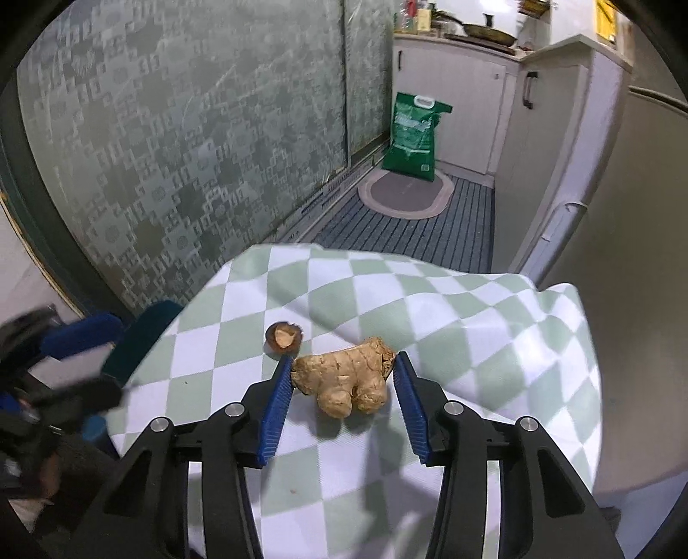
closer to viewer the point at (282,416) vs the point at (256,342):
point at (282,416)
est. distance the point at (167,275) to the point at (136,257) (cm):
9
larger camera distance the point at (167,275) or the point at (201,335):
point at (167,275)
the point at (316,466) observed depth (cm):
11
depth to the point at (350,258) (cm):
20
